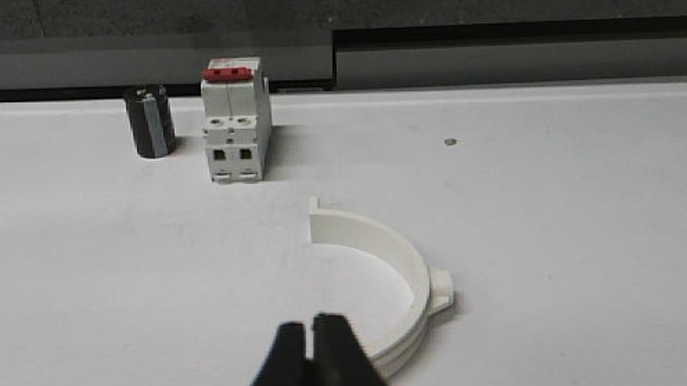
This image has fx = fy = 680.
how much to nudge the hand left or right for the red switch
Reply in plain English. 46 mm left, more or less.
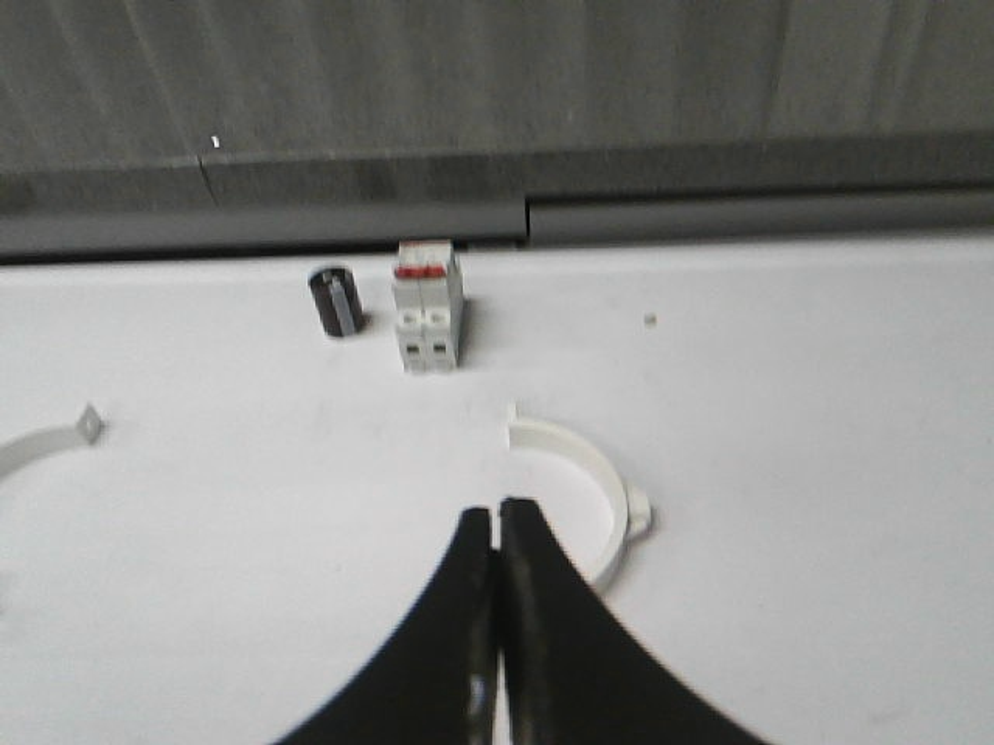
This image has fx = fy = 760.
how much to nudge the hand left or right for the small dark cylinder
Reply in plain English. 110 mm left, more or less.
